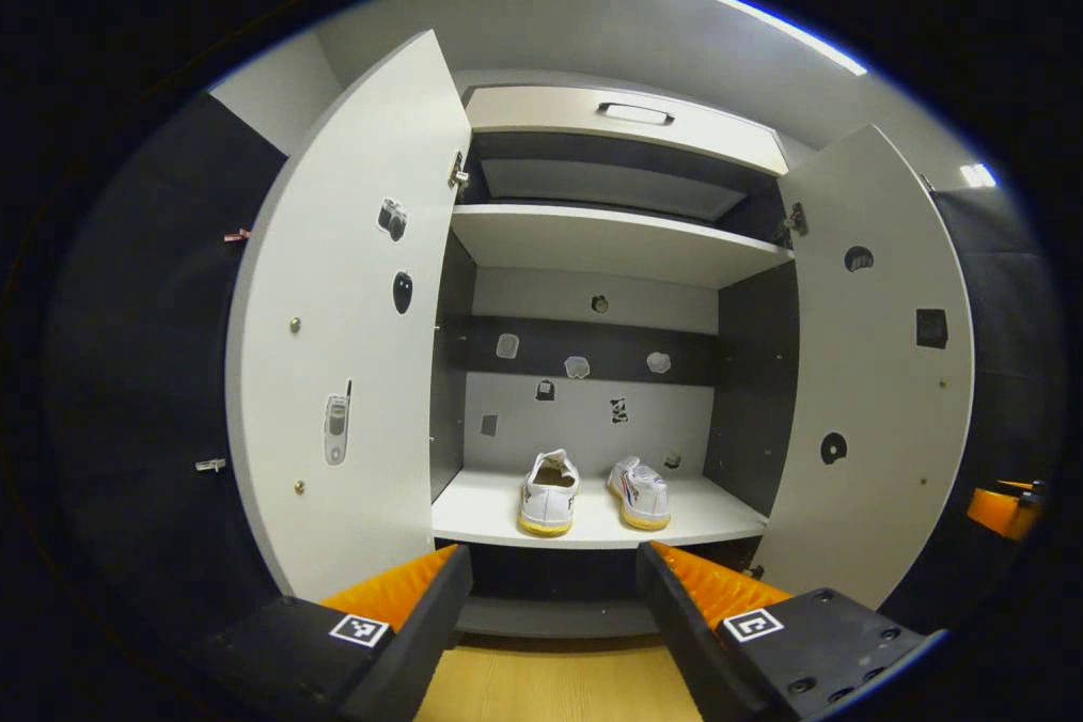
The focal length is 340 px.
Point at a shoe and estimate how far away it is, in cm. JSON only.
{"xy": [552, 514], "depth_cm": 38.7}
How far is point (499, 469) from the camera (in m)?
0.64
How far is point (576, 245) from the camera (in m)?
0.52
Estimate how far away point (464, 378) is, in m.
0.63
